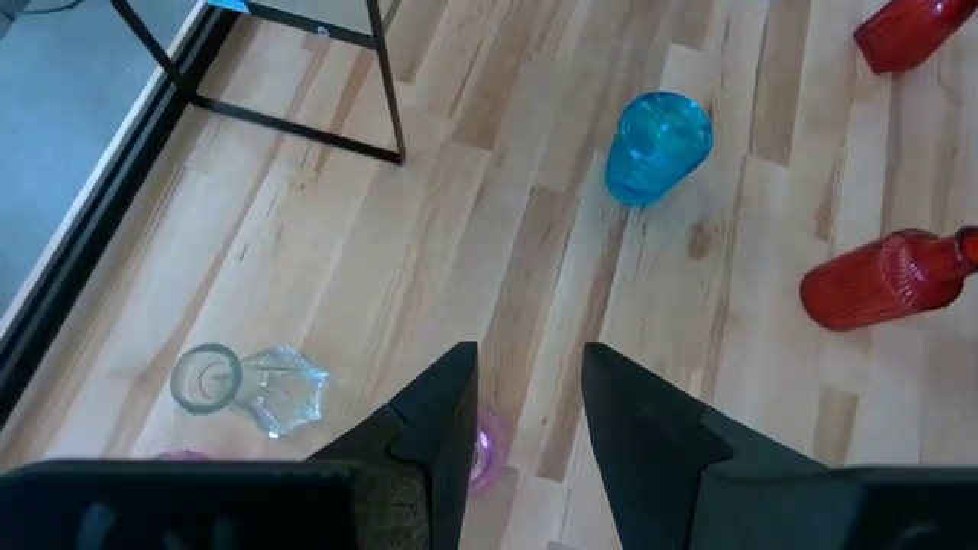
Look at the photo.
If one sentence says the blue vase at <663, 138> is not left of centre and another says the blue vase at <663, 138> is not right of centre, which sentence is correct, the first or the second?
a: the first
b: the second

a: the first

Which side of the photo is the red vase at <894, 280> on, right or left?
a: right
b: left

a: right

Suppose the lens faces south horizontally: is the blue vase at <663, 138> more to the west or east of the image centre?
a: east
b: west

b: west

